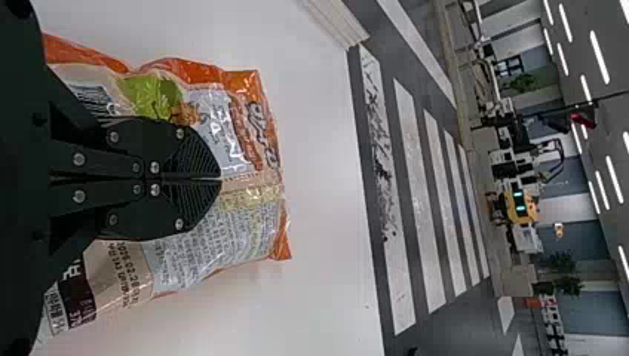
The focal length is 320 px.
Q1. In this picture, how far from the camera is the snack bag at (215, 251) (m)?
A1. 0.26

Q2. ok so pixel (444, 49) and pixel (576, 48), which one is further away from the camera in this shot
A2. pixel (576, 48)

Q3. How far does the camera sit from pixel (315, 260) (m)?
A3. 0.36

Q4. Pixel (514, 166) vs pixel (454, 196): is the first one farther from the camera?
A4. yes

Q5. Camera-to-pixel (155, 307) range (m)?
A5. 0.22

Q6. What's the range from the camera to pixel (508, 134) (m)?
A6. 7.83

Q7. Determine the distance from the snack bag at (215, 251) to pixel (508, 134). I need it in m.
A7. 8.98

